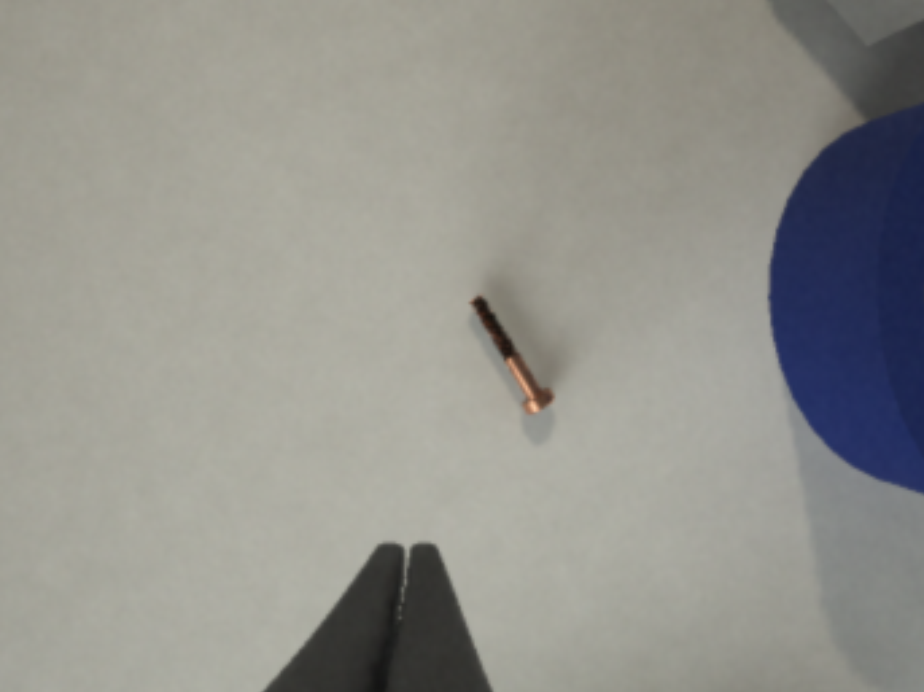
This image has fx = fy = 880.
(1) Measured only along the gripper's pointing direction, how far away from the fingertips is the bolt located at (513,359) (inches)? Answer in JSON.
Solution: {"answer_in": 1.4}
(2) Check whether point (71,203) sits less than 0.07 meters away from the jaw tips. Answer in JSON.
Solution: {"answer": false}
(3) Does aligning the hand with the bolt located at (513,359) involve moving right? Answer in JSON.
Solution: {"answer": true}
